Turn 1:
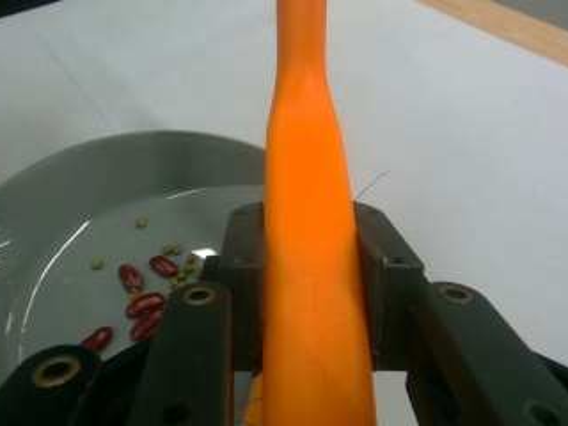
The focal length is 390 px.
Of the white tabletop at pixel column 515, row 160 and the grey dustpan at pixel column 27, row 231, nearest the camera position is the grey dustpan.
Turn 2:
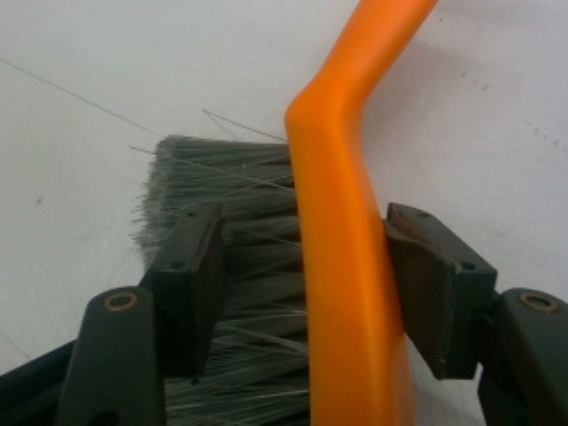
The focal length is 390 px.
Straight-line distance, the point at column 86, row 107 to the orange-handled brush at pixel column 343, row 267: 14.5 centimetres.
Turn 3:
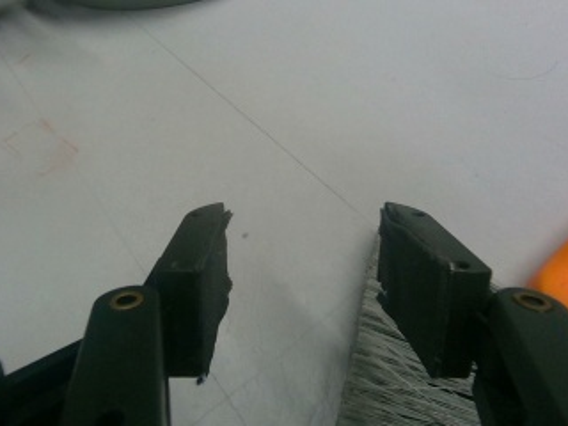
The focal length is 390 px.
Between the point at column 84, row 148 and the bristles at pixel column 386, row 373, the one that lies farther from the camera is the point at column 84, row 148.
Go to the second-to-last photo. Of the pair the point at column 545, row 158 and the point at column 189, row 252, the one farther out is the point at column 545, row 158.
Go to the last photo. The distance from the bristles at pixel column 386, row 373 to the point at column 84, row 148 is 18.5 centimetres.
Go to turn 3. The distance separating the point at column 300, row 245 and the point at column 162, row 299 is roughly 10.5 centimetres.
